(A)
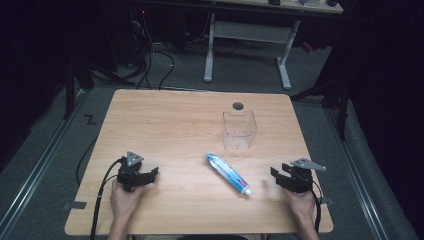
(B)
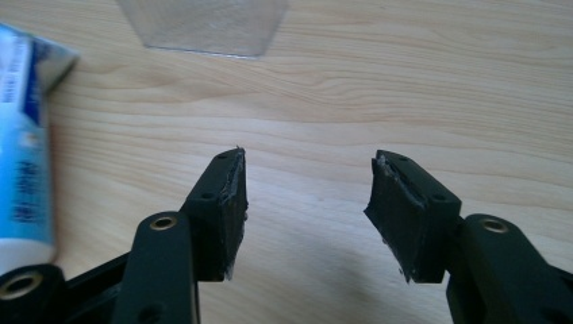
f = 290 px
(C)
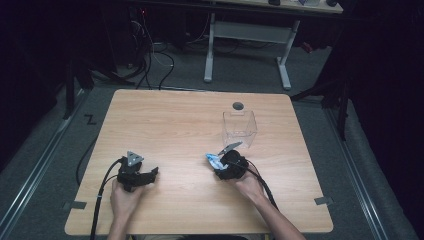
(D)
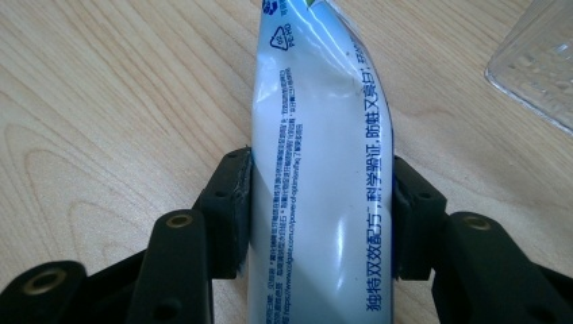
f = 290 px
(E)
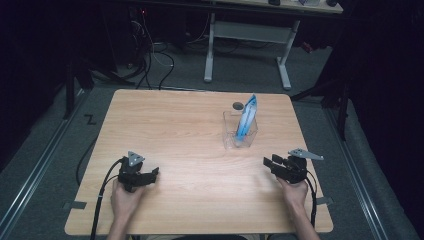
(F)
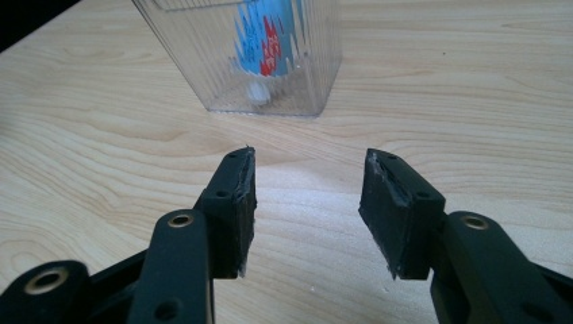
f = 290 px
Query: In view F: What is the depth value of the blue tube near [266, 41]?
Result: 165 mm
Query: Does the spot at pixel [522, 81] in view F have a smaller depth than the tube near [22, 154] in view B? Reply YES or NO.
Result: NO
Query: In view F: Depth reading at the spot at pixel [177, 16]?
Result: 168 mm
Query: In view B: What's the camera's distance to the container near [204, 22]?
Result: 196 mm
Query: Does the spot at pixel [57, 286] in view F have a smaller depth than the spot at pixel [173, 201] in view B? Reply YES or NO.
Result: YES
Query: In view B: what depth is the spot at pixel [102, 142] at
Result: 178 mm
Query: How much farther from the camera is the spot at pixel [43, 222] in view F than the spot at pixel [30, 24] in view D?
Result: 80 mm
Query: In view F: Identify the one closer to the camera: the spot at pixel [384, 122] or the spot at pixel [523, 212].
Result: the spot at pixel [523, 212]
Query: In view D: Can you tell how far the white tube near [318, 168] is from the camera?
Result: 76 mm
